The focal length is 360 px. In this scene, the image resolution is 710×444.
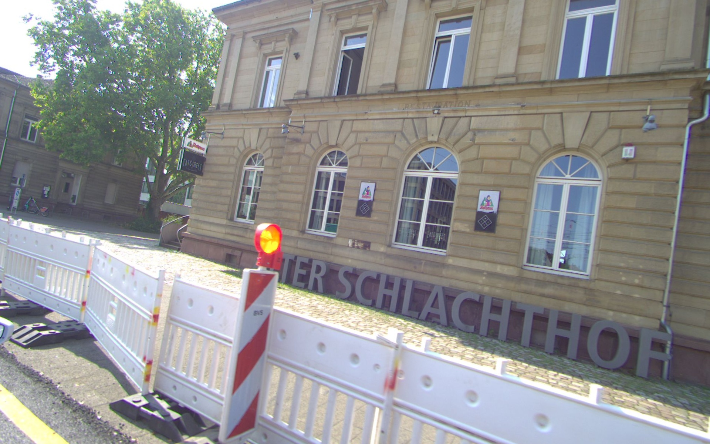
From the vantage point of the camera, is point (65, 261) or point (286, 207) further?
point (286, 207)

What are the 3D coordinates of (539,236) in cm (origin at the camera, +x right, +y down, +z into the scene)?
(447, 11, 893)

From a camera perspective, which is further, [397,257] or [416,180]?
[416,180]

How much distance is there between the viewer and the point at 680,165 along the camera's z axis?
7.24m

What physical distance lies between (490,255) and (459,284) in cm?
102

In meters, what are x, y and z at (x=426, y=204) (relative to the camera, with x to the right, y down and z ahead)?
(1.94, -0.73, 10.08)

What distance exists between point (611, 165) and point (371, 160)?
19.4ft

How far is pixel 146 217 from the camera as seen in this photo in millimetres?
35167

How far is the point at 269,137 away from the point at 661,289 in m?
12.2

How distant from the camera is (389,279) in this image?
975 centimetres

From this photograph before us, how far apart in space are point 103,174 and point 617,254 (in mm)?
42929

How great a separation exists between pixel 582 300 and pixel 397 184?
5.22 meters

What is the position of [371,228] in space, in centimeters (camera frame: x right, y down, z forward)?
(43, -10, 1049)

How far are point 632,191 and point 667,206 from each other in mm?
629

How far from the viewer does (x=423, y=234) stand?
10.1m

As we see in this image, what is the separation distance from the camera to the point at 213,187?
15.1 meters

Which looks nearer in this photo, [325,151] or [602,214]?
[602,214]

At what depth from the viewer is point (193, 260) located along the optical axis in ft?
45.0

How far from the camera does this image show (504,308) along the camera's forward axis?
802cm

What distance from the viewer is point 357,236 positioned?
422 inches

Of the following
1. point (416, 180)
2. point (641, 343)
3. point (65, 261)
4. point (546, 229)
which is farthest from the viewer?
point (416, 180)

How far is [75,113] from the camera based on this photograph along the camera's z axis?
27429 millimetres

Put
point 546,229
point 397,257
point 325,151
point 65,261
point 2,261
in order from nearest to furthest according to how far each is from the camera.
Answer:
point 65,261 → point 2,261 → point 546,229 → point 397,257 → point 325,151
